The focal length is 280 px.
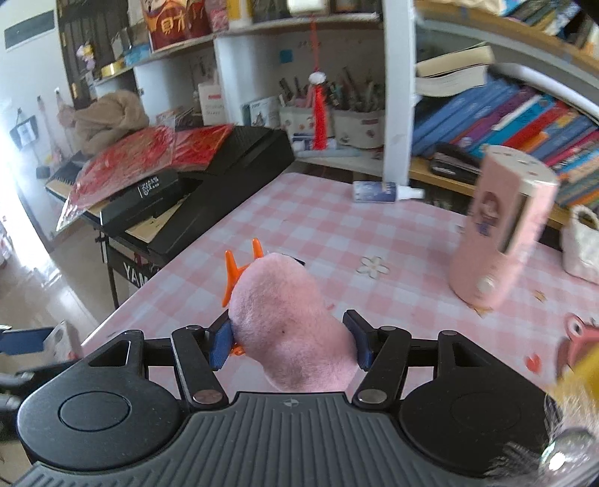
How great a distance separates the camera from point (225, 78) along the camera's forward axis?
0.566 meters

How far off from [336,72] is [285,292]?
646 millimetres

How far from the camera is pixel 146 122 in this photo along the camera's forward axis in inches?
30.37

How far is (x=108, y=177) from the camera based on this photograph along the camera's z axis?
55.4cm

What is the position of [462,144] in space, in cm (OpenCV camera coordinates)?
(30.7, -18.6, 40.1)

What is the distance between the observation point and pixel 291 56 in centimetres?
65.9

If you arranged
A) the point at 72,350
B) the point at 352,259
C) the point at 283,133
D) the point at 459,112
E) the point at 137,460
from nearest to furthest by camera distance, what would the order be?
the point at 137,460 < the point at 72,350 < the point at 352,259 < the point at 459,112 < the point at 283,133

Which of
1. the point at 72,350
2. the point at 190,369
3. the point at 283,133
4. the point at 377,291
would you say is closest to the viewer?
the point at 190,369

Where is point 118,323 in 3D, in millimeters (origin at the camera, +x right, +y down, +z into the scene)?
(-208, 90, 289)

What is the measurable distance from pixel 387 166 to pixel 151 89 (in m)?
0.813

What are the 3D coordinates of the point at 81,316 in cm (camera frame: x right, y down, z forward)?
(-118.9, 38.1, 125.0)

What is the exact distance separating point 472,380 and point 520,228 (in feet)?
0.684

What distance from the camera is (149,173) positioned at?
490 millimetres

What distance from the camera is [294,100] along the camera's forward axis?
633 millimetres

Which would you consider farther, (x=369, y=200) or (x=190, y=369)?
(x=369, y=200)

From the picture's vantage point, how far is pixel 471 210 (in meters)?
0.236

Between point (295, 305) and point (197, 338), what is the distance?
40mm

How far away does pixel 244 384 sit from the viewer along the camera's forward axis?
230mm

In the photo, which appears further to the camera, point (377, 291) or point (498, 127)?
point (498, 127)

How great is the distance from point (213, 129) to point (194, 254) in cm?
34.1

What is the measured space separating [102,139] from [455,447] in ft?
3.250

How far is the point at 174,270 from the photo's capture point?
0.354 m
